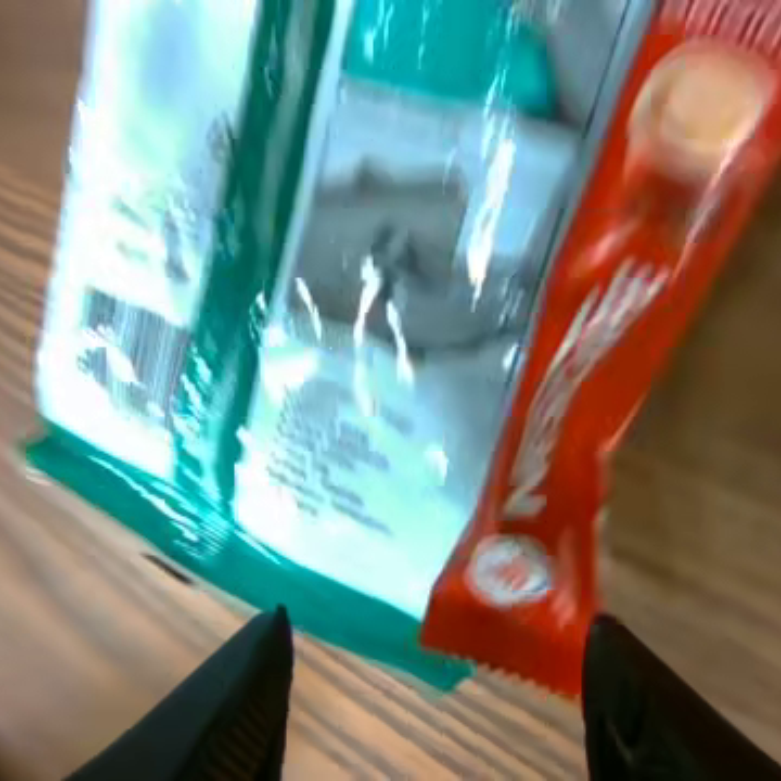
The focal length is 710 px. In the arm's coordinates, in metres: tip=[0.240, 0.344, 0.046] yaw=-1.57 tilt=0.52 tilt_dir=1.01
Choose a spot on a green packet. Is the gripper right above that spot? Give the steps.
Green packet: at (328, 161)
Spot straight below the gripper: (515, 563)
Offset right in the image ≈ -0.045 m
Offset up in the image ≈ 0.071 m
Image right, in the arm's axes = (cos(yaw), sin(yaw)) = (cos(-1.57), sin(-1.57)) = (0.001, -1.000)
Image up, in the arm's axes = (-sin(yaw), cos(yaw)) = (1.000, 0.001)
Move = offset right × image right + offset up × image up = -0.045 × (0.001, -1.000) + 0.071 × (1.000, 0.001) = (0.071, 0.045) m
Target = tip + move = (0.240, 0.344) + (0.071, 0.045) = (0.311, 0.389) m
Length of the move = √(0.071² + 0.045²) = 0.084 m
Lined up (within 0.02 m)? 0.084 ≥ 0.02, so no
